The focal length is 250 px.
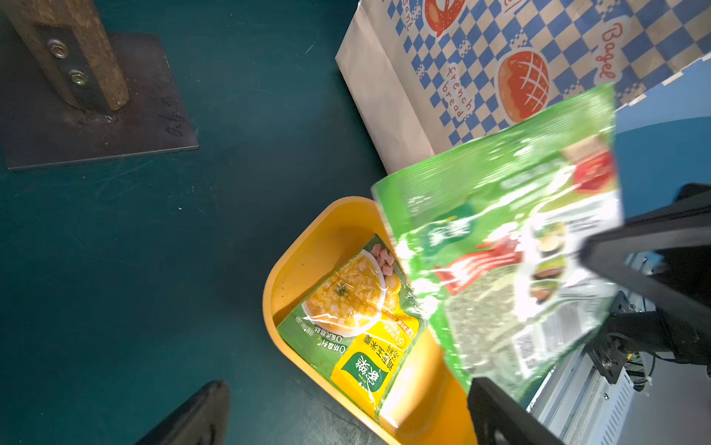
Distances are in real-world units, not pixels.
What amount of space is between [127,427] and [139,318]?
74 millimetres

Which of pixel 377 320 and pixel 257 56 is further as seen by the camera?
pixel 257 56

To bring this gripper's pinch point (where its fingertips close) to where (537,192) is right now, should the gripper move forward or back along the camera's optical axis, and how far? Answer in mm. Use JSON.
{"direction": "forward", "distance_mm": 31}

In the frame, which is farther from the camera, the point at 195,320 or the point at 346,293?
the point at 346,293

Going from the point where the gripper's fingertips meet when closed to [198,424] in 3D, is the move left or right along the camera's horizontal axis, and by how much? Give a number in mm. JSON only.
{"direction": "left", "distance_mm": 45}

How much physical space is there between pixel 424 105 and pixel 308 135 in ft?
0.485

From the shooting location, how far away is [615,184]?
131 millimetres

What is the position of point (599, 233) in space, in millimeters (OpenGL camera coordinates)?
(135, 1, -135)

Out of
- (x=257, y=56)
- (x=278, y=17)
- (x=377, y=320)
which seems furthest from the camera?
(x=278, y=17)

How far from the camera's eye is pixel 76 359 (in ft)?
0.611

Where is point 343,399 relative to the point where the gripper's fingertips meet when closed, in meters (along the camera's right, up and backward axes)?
(-0.007, -0.072, -0.103)

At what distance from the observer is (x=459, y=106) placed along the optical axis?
0.261 meters

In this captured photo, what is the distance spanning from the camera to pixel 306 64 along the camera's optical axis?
1.180 feet

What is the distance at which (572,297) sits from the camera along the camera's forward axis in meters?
0.147

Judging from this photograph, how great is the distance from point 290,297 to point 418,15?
0.313 metres

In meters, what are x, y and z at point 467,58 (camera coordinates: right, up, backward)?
(0.112, 0.160, -0.242)

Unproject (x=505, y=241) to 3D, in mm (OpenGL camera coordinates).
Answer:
(80, -3, -130)

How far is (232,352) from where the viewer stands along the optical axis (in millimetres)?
225

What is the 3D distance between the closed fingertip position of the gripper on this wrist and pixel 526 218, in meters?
0.113

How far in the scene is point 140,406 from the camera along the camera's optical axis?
192 mm

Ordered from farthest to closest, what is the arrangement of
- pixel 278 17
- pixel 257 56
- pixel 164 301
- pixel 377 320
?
pixel 278 17 → pixel 257 56 → pixel 377 320 → pixel 164 301

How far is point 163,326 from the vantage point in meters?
0.212

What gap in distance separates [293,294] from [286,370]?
0.066 metres

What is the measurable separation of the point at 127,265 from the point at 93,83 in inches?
5.76

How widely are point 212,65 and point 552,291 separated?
15.53 inches

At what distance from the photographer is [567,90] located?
193 mm
